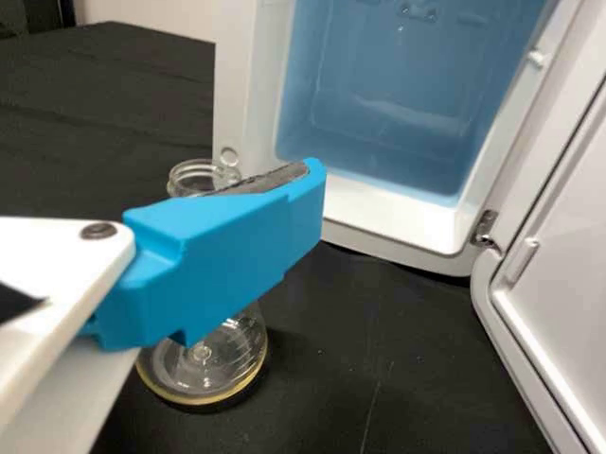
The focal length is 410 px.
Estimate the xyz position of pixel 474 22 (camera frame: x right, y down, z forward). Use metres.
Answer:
(0.187, -0.219, 0.443)

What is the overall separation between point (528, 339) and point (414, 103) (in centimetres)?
31.8

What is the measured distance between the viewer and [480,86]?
46.9 centimetres

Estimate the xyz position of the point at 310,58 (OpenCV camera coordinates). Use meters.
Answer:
(0.013, -0.197, 0.480)

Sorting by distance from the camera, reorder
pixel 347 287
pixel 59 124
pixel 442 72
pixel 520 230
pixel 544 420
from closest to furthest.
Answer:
pixel 544 420
pixel 520 230
pixel 347 287
pixel 442 72
pixel 59 124

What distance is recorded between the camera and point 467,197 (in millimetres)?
390

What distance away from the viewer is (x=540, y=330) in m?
0.270

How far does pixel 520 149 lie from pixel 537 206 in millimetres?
49

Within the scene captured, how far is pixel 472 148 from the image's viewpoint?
447 millimetres

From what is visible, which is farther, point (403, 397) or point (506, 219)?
point (506, 219)

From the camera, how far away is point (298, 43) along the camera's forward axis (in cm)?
41.9

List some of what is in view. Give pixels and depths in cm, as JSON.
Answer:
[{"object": "flask", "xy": [203, 369], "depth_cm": 24.5}]

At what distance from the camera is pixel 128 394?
0.245 m

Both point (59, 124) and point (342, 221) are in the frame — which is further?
point (59, 124)

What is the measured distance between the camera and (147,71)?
74.8 centimetres

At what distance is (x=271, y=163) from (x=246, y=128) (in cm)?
8.7

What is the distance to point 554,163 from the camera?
0.870 feet

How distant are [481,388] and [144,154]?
41.9cm
